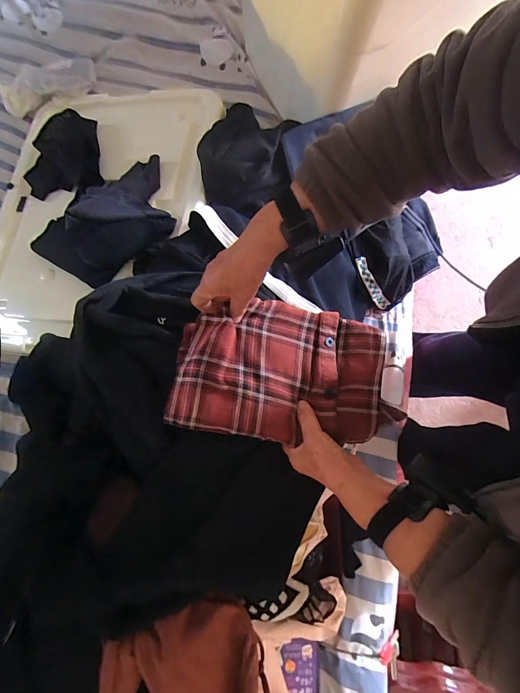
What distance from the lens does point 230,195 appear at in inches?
27.00

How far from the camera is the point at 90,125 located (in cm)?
75.7

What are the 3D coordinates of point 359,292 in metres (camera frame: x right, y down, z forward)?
(0.217, -0.118, 0.688)

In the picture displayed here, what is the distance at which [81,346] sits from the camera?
0.463 m

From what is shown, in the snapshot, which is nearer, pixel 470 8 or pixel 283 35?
pixel 470 8

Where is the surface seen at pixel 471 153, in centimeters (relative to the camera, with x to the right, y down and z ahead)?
(17.3, -15.8, 25.7)

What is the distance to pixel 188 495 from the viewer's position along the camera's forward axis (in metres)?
0.428

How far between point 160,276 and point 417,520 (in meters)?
0.472

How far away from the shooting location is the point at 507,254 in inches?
51.78

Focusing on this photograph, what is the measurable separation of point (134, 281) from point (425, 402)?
108.7 cm

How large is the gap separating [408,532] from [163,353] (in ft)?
1.276

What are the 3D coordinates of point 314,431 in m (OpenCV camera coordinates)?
(0.070, 0.110, 0.405)

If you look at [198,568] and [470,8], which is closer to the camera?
[198,568]

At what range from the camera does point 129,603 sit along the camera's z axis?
383mm

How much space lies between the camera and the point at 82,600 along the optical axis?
391 mm

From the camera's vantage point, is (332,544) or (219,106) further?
(219,106)

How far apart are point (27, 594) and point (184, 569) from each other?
241 mm

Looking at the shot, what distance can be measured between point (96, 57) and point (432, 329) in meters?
1.379

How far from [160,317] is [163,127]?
1.819 ft

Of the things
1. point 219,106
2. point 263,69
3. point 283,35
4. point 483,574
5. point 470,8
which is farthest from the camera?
point 263,69

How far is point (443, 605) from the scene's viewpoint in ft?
0.811

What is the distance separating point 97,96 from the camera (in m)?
0.829

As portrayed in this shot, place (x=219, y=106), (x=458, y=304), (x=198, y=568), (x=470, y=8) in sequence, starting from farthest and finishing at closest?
1. (x=458, y=304)
2. (x=219, y=106)
3. (x=470, y=8)
4. (x=198, y=568)
